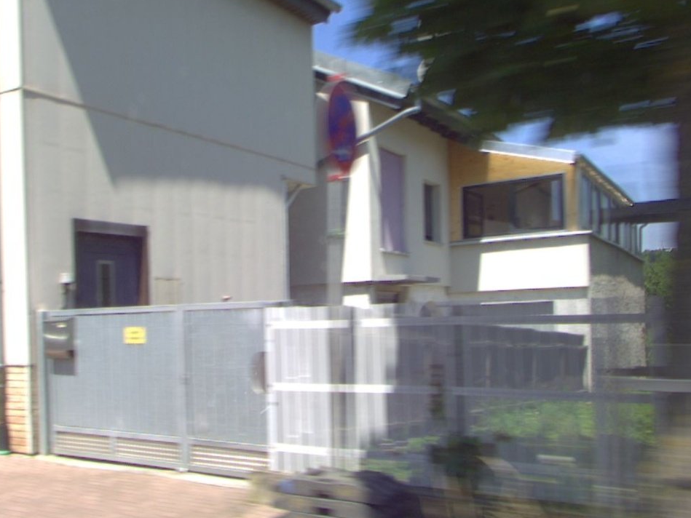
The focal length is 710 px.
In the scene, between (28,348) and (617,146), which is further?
(28,348)

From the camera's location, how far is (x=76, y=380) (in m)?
7.18

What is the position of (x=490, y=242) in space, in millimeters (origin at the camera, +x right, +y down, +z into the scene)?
(3038, -308, 15879)

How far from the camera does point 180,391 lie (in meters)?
6.45

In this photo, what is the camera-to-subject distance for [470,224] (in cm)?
1618

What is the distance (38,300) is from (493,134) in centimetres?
614

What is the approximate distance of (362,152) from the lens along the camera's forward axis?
4.99 meters

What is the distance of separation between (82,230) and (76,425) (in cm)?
218

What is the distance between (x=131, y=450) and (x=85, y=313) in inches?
57.4

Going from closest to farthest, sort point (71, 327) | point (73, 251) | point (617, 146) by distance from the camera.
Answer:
point (617, 146) < point (71, 327) < point (73, 251)

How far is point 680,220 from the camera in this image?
2015 mm

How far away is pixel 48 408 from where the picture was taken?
7.37 m

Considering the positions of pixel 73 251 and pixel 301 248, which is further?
pixel 301 248

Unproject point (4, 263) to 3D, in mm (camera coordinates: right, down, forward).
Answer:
(-3720, 30, 7460)

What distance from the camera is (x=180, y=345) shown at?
6.49 meters

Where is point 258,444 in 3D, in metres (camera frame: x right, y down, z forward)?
(-0.76, 1.55, 6.04)

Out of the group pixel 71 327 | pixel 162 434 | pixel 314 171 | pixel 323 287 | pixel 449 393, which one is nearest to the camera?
pixel 449 393

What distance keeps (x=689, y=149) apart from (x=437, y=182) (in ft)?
45.3

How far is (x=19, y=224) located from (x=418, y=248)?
8.85 meters

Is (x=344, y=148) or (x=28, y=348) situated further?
(x=28, y=348)

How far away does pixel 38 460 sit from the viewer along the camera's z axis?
23.1ft

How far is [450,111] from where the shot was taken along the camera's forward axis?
9.02 feet

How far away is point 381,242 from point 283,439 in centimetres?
818
